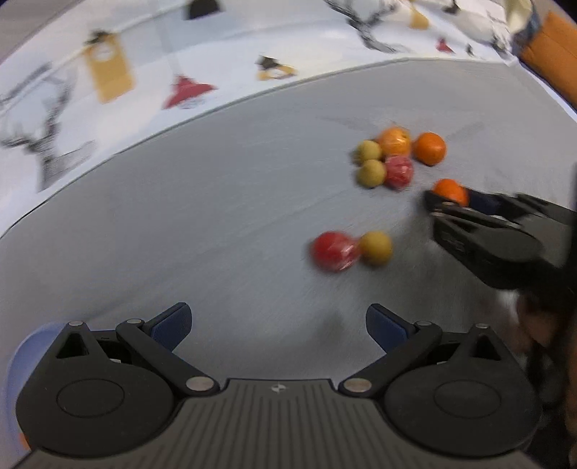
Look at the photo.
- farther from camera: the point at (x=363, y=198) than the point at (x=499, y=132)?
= no
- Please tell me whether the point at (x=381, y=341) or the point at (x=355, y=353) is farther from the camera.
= point at (x=355, y=353)
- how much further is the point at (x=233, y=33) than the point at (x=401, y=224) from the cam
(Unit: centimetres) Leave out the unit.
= 11.1
